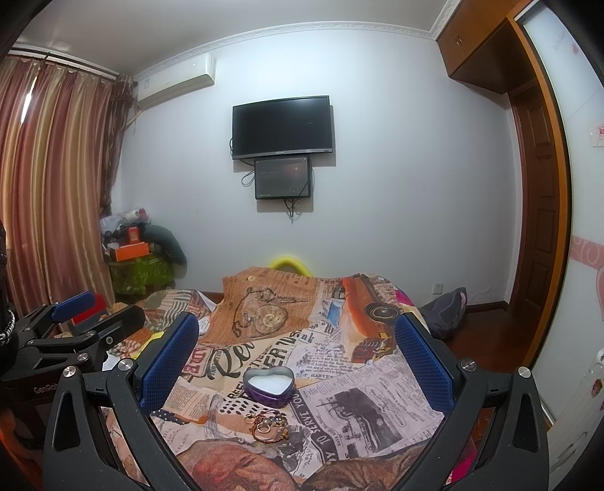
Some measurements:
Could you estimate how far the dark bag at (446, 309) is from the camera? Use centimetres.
Roughly 133.8 centimetres from the viewpoint.
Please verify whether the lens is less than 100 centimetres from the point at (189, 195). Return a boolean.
false
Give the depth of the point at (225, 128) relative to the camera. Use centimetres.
The depth is 160.6 centimetres.
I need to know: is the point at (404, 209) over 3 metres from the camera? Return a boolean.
false
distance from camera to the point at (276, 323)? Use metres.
About 0.809 metres from the camera.
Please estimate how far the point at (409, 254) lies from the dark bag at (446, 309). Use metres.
Roughly 0.499 metres.
